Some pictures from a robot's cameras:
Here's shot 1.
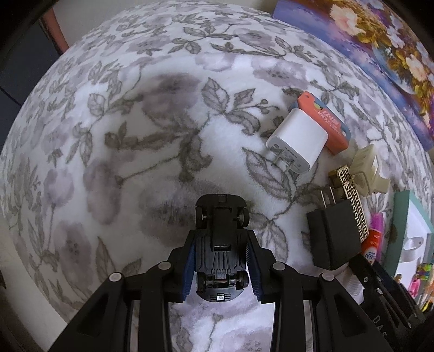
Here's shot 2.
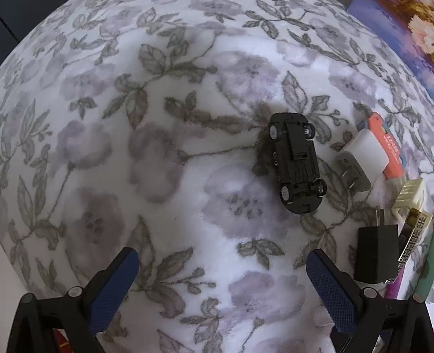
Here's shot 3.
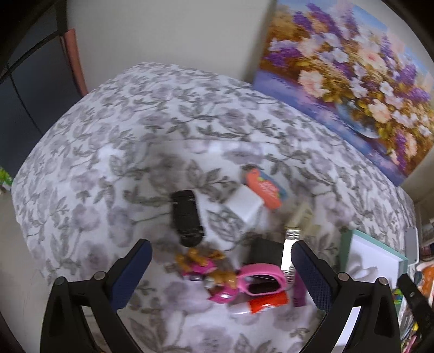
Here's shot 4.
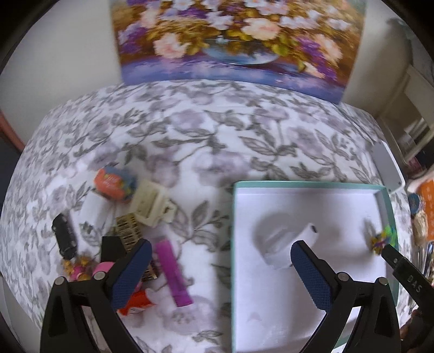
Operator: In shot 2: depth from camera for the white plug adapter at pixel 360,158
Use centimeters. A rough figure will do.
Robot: 14 centimeters
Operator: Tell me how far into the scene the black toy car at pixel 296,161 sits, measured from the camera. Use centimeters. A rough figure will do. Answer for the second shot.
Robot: 13 centimeters
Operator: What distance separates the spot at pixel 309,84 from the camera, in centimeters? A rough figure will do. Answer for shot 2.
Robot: 18 centimeters
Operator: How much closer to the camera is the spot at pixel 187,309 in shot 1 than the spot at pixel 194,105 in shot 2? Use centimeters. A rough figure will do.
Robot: 5 centimeters
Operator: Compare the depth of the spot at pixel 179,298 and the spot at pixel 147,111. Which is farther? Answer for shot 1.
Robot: the spot at pixel 147,111
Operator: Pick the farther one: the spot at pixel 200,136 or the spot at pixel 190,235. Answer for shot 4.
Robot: the spot at pixel 200,136
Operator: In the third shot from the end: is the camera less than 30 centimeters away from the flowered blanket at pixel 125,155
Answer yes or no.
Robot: yes
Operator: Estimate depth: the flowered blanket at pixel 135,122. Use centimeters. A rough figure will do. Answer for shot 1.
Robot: 14 centimeters
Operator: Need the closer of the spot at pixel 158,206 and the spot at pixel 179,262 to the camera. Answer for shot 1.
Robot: the spot at pixel 179,262
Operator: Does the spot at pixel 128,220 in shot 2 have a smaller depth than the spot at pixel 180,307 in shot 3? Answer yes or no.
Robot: yes
